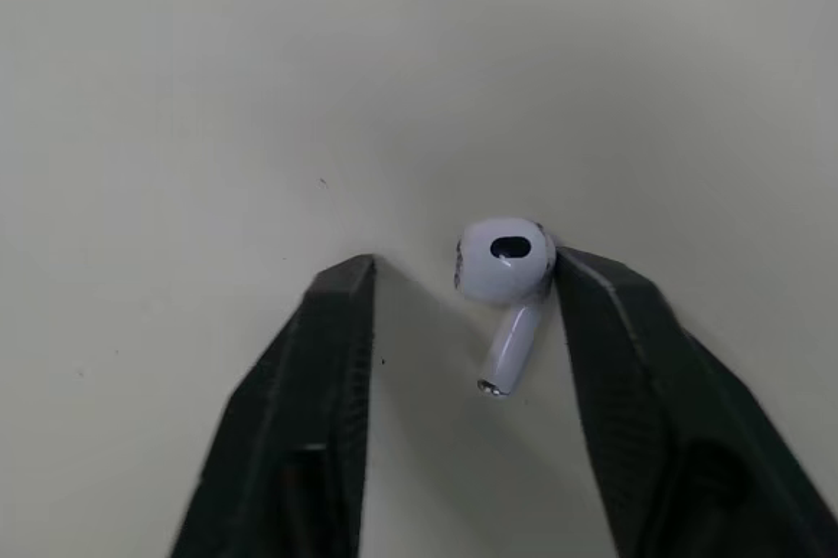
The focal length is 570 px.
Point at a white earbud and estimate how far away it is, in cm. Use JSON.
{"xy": [506, 255], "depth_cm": 9.3}
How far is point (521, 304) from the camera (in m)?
0.096
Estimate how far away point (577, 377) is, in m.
0.082
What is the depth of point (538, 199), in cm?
9.9
